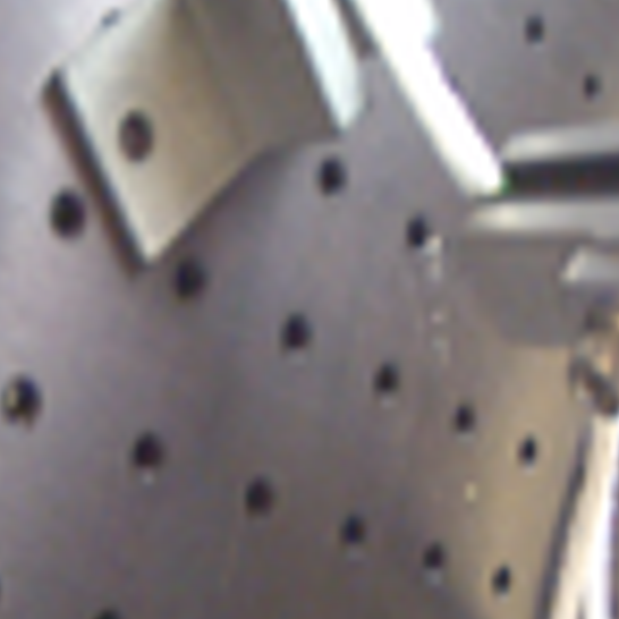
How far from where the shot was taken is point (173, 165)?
0.15 metres

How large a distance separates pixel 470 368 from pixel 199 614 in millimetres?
77

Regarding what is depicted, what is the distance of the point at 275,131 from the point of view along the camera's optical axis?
0.15m

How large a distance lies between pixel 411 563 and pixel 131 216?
0.290ft

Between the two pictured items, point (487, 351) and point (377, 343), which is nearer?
point (377, 343)

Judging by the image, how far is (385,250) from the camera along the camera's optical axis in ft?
0.61

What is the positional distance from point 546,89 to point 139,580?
0.13 meters

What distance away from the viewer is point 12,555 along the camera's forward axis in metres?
0.14

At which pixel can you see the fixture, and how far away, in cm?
(207, 72), 15.5 cm

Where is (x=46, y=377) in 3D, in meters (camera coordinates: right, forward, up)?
(-0.043, 0.143, -0.009)

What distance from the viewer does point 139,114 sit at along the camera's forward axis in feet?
0.49

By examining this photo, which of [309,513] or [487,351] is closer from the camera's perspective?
[309,513]

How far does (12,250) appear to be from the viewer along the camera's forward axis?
0.455ft

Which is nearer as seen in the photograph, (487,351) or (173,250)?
(173,250)

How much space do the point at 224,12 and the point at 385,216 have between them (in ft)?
0.17

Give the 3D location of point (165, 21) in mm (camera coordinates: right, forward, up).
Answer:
(-25, 150, 37)

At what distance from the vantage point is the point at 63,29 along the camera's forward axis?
0.14 m

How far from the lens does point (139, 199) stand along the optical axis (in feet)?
0.48
